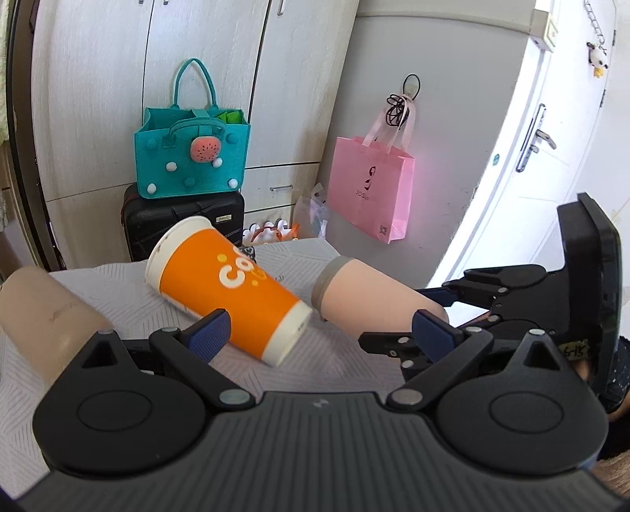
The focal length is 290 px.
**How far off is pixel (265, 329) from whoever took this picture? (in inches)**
8.2

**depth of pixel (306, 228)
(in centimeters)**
120.8

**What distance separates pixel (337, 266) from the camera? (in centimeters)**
25.0

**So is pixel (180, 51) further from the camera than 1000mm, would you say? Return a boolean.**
false

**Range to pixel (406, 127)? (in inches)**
30.6

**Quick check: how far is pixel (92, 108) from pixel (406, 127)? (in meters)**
0.895

